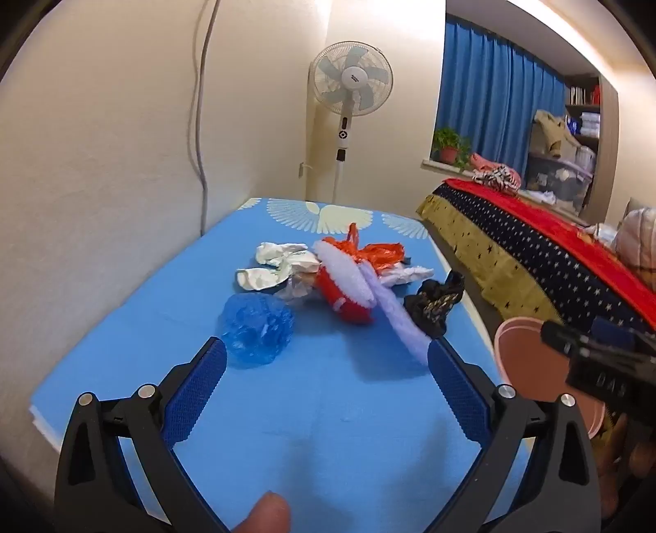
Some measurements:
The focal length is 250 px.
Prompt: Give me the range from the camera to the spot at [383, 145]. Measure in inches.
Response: 58.2 in.

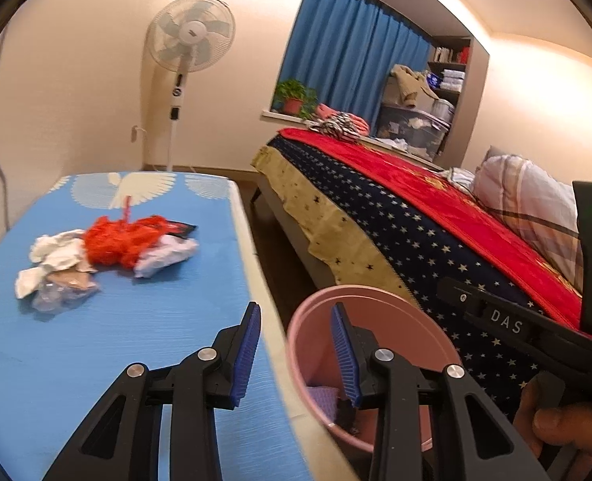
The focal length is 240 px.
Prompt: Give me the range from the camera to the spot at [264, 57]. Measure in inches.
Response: 48.4 in.

